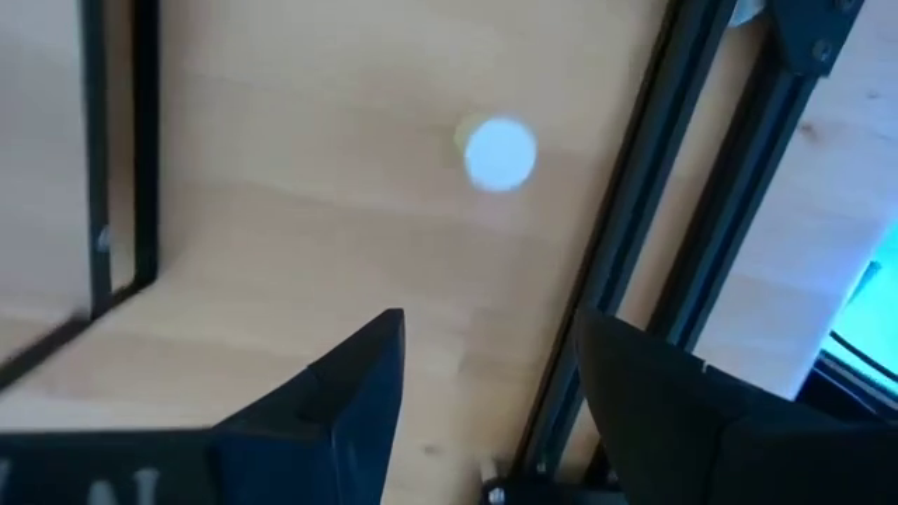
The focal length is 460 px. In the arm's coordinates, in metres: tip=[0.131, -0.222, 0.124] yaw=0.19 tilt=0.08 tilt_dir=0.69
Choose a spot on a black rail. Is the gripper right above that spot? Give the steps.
Black rail: at (632, 211)
Spot straight below the gripper: (449, 201)
Offset right in the image ≈ 0.091 m
Offset up in the image ≈ -0.003 m
Image right, in the arm's axes = (cos(yaw), sin(yaw)) = (cos(0.19), sin(0.19)) = (0.982, 0.189)
Image up, in the arm's axes = (-sin(yaw), cos(yaw)) = (-0.189, 0.982)
Move = offset right × image right + offset up × image up = 0.091 × (0.982, 0.189) + (-0.003) × (-0.189, 0.982) = (0.090, 0.014) m
New position = tip + move = (0.131, -0.222) + (0.090, 0.014) = (0.221, -0.208) m
Distance to move = √(0.090² + 0.014²) = 0.091 m
Lined up (within 0.02 m)? 0.091 ≥ 0.02, so no
